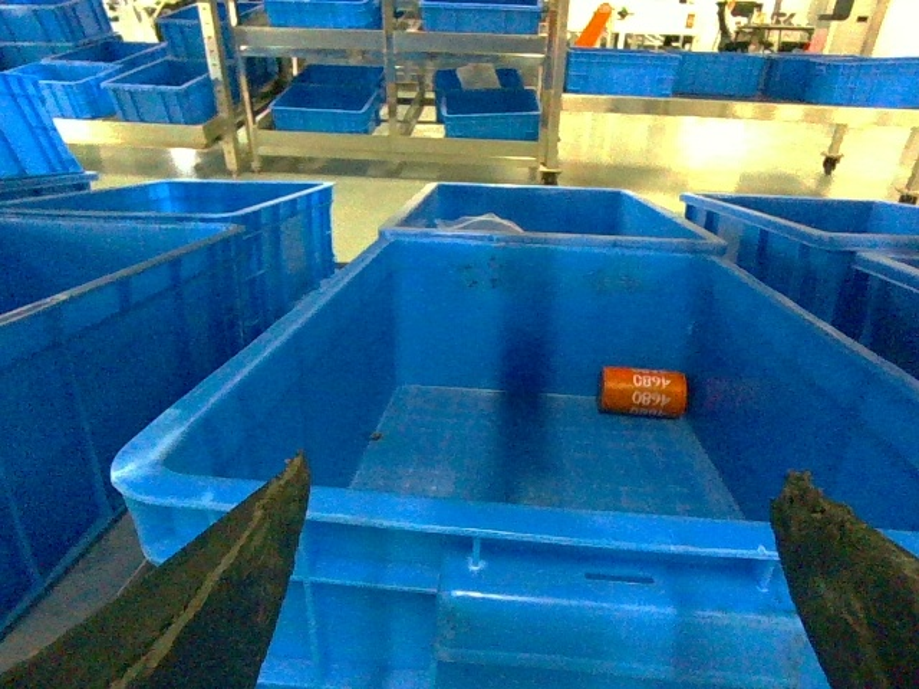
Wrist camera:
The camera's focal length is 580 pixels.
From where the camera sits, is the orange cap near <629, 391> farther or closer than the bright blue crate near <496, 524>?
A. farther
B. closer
A
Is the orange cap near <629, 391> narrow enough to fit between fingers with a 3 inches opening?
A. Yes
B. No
A
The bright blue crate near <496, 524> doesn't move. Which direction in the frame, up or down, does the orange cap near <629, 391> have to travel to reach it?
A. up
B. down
B
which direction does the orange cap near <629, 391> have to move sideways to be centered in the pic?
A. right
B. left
B
